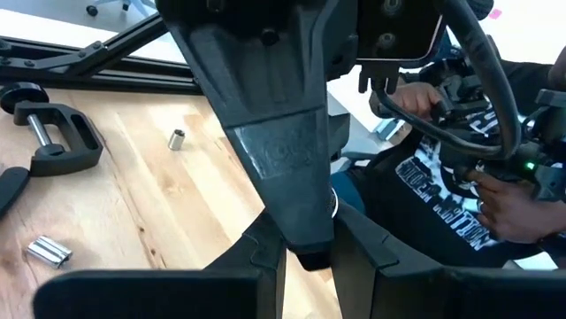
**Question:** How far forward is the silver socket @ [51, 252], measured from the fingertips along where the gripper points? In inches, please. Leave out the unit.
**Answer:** 4

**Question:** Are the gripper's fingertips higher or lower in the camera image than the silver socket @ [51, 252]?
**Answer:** higher

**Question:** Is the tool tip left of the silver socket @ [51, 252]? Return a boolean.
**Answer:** false

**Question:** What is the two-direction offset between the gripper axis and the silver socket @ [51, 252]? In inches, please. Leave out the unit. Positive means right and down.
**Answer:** -8, 4

